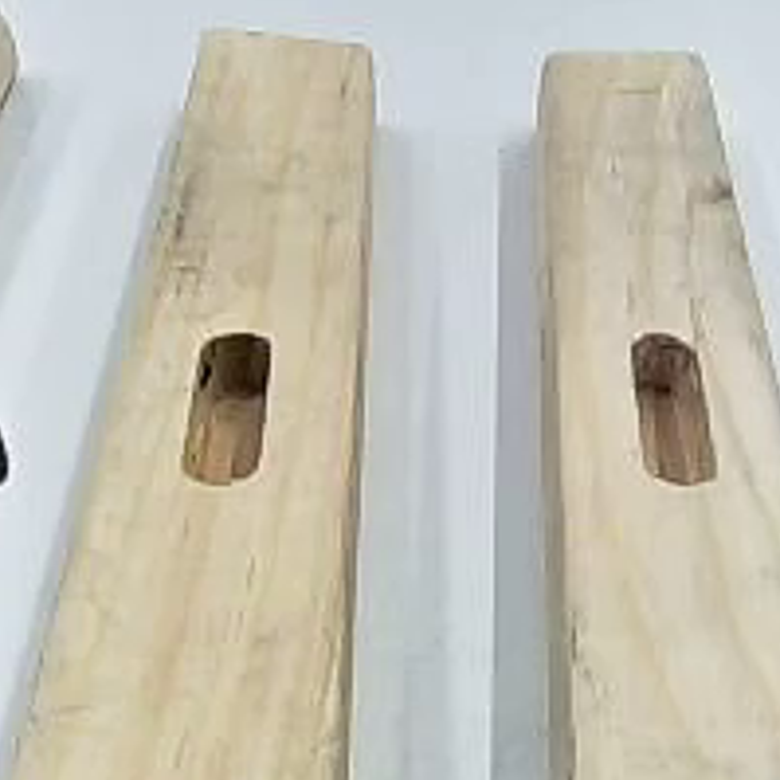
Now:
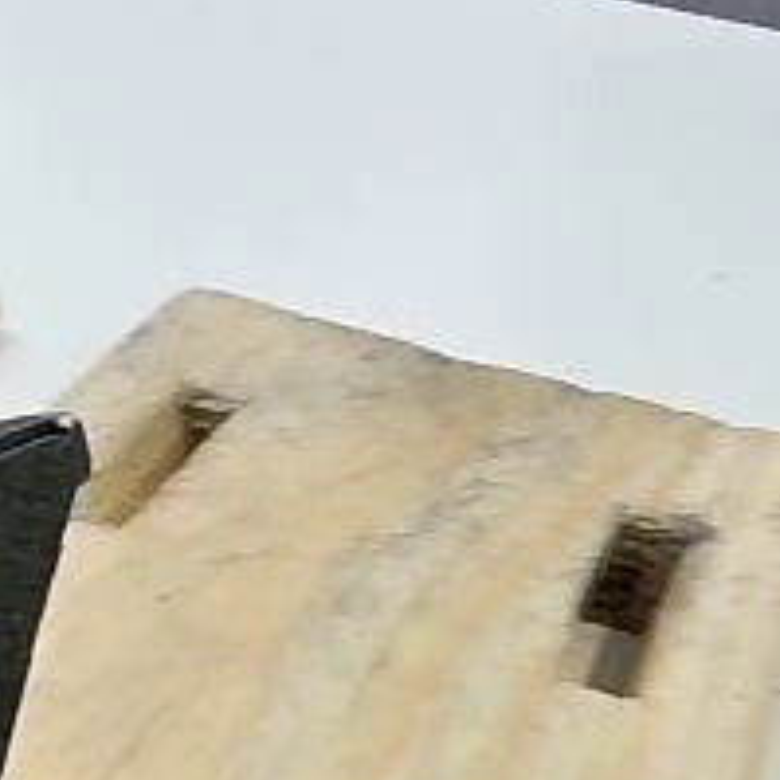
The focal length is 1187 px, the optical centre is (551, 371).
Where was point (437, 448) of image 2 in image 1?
out of view
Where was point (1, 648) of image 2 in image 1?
on the gripper
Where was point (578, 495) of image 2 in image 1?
out of view
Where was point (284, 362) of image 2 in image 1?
out of view
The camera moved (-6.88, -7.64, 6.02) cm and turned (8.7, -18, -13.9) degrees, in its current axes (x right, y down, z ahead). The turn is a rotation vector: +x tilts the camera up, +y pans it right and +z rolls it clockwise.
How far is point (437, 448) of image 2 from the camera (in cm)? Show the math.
Same point in image 1: out of view, so can't triangulate
Estimated depth ≈ 21.9 cm
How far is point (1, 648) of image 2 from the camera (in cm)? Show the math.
Same point in image 1: it moves with the camera, so can't triangulate
Estimated depth ≈ 8.5 cm
